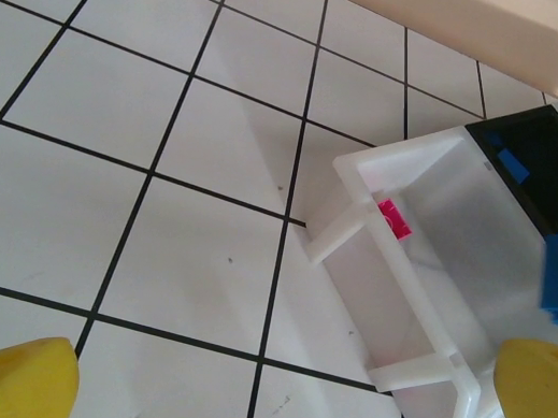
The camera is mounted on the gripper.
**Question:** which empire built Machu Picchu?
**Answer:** The Inca Empire

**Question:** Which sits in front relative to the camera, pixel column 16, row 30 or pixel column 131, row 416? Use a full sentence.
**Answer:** In the comparison between pixel column 16, row 30 and pixel column 131, row 416, the closer to the camera is pixel column 131, row 416.

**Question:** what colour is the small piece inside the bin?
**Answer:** Bright pink

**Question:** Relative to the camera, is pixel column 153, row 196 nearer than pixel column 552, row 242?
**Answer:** No

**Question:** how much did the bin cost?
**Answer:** Can't tell from the photo

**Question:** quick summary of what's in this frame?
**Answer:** A white plastic bin with a small bright piece inside sits on a white tiled surface with dark grout lines, with yellow gripper fingertips at the lower corners.

